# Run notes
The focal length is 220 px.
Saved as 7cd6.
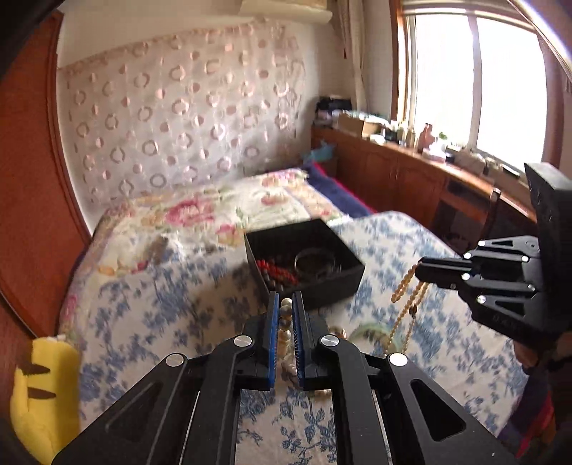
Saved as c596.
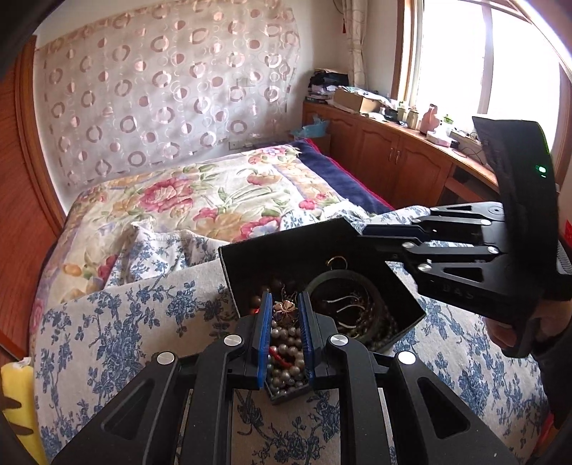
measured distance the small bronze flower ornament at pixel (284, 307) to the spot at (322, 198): 0.75 m.
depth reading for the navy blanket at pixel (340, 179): 1.02 m.
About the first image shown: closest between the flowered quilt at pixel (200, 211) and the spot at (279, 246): The spot at (279, 246).
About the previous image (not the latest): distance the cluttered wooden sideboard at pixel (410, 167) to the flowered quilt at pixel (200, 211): 1.34 m.
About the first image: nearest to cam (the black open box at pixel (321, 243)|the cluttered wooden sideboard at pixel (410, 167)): The black open box.
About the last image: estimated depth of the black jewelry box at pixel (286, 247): 0.20 m.
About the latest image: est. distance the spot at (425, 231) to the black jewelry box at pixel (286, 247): 0.12 m.
